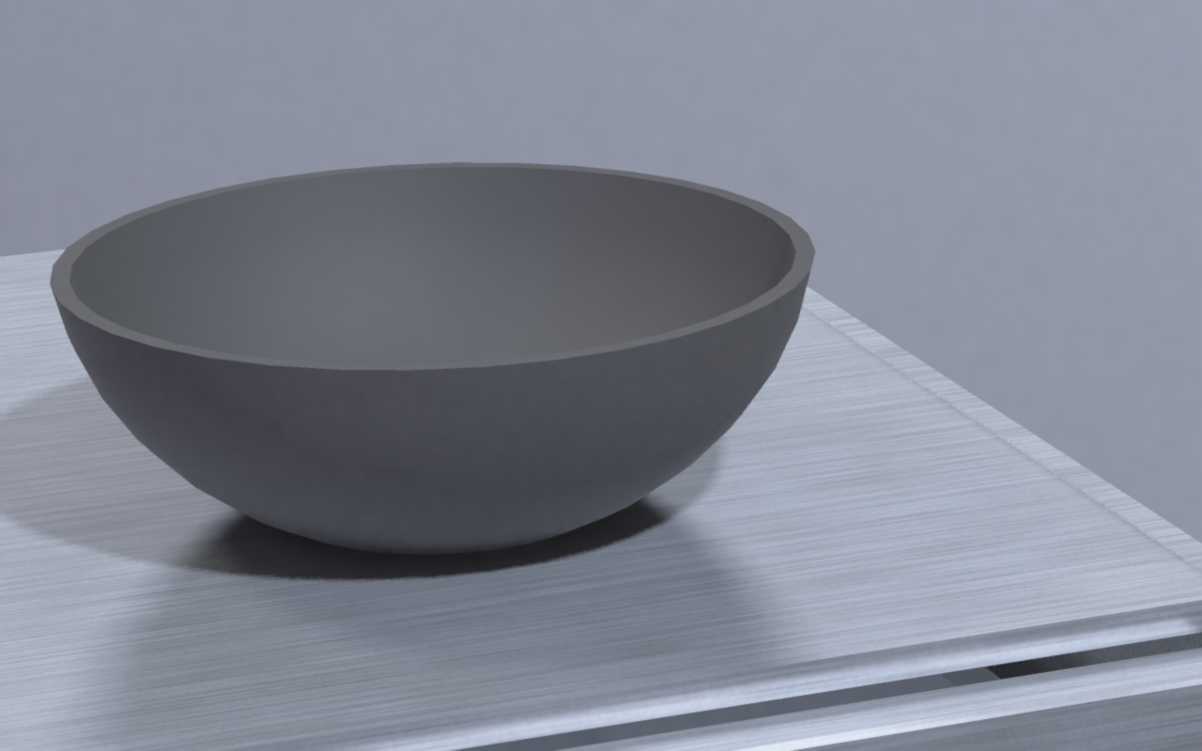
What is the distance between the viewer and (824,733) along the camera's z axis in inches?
25.86

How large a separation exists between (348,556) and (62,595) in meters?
0.045

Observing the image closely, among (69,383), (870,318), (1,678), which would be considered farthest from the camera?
(870,318)

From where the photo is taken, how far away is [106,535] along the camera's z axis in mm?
725

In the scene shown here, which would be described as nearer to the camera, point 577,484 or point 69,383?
point 577,484

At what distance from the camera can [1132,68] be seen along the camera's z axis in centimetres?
316.0

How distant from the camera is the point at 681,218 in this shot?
76.4 centimetres

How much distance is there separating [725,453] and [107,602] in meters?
0.113

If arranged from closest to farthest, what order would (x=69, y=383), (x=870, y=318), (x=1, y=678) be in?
(x=1, y=678) → (x=69, y=383) → (x=870, y=318)

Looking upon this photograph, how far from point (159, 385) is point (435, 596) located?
0.052 m

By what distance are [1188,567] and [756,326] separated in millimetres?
74

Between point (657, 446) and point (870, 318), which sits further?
point (870, 318)

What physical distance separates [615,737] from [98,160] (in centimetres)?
265.2

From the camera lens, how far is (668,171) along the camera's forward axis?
3333 millimetres

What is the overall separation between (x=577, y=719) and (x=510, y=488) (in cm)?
4.6

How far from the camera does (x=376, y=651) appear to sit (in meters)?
0.673

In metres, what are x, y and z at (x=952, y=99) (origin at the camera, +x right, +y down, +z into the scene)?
(0.242, -0.190, 3.223)

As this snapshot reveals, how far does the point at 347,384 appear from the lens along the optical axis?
671mm

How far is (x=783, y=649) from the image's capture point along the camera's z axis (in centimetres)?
67.0

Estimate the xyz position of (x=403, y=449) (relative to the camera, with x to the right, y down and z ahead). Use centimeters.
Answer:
(-2.9, 1.1, 67.8)

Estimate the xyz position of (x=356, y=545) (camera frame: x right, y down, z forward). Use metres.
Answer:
(-0.037, 0.026, 0.709)

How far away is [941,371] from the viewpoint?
129.31 inches
